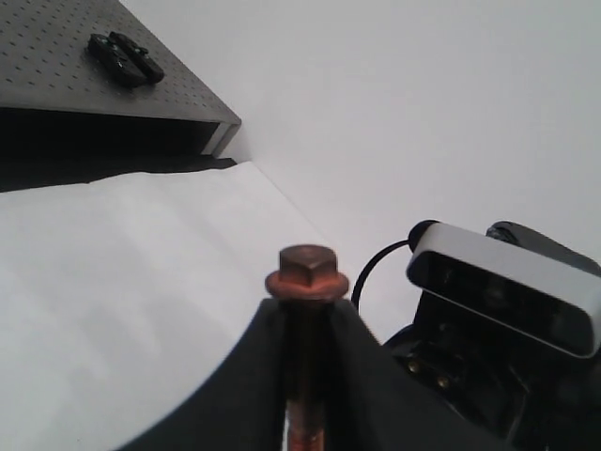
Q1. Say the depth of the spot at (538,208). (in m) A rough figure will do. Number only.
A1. 0.66

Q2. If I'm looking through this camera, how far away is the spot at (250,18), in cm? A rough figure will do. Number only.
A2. 82

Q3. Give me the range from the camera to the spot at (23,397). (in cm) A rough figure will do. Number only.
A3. 31

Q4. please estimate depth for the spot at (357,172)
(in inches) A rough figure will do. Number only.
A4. 31

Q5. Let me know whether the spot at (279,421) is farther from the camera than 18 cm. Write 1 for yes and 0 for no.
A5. 0

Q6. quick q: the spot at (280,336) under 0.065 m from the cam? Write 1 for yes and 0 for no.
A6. 0

